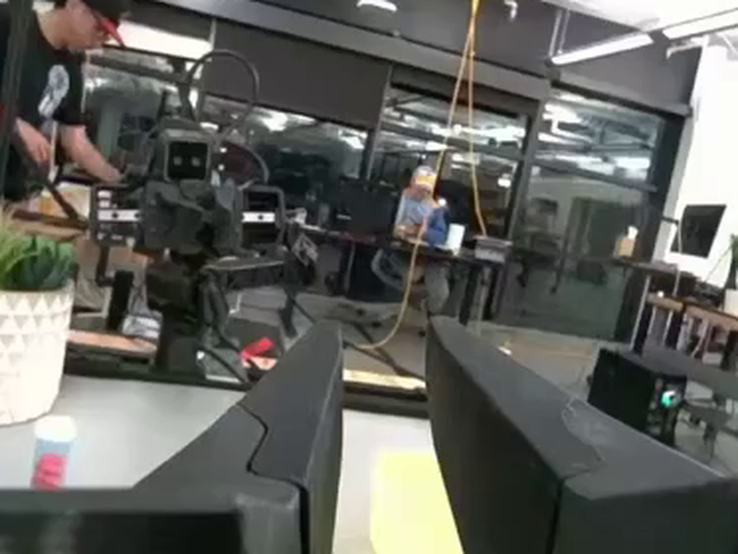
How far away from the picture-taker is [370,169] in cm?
494.5

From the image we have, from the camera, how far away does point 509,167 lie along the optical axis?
5245 millimetres

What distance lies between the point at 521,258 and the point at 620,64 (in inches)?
71.22

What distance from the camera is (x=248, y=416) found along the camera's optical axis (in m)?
0.072

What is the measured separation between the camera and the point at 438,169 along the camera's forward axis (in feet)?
16.653

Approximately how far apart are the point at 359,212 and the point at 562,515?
4520mm

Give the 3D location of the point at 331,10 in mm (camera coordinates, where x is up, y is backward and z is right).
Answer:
(1970, -4646, -285)

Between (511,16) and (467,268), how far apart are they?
2026 mm

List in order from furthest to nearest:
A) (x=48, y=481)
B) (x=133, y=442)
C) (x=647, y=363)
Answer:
(x=647, y=363)
(x=133, y=442)
(x=48, y=481)

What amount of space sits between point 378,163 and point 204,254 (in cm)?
434.3

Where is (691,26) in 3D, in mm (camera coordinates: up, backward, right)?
(1614, -4153, 2070)

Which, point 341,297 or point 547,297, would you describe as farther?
point 547,297

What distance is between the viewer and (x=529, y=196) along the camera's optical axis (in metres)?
5.322

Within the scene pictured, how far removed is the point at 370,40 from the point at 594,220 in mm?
2407

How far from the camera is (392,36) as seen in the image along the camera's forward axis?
4808 millimetres

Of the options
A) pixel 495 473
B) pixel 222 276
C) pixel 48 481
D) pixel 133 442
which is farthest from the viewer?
pixel 222 276

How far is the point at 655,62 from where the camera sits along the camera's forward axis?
17.825ft

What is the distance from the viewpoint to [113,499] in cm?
3.6

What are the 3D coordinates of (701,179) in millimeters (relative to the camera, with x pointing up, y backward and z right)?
(817, -5421, 2740)

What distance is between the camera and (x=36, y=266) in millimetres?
563

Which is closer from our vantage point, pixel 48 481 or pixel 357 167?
pixel 48 481

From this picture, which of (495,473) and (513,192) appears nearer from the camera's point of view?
(495,473)

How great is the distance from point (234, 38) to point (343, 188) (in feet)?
4.433
